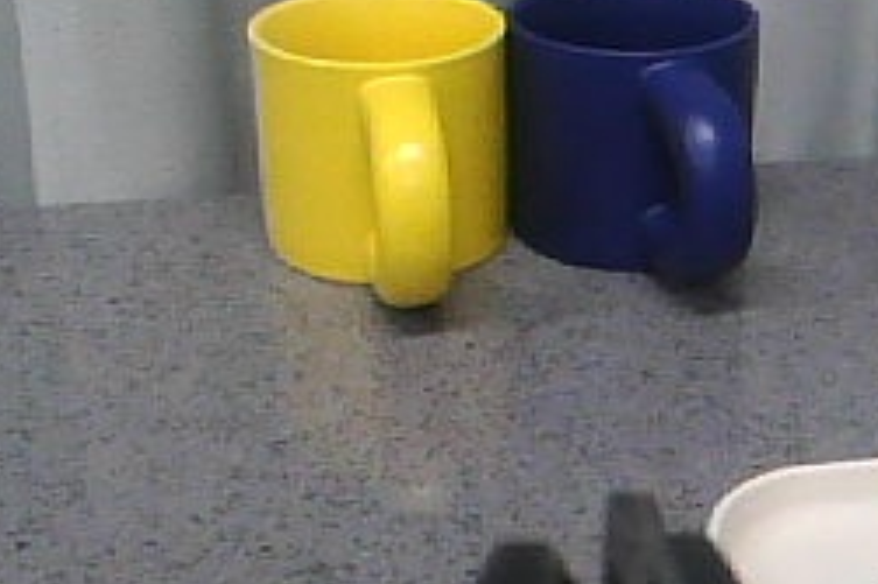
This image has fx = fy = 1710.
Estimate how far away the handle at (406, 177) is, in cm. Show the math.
Actual size ≈ 7.3 cm
Endpoints: (402, 77), (413, 304)
Size in pixels = √((413 − 402)² + (304 − 77)²) = 227 px
Depth = focal length × actual size / size in pixels = 1710 × 7.3 / 227 = 55.0 cm
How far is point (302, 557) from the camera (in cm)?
44.6
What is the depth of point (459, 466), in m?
0.486
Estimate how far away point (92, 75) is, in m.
0.634
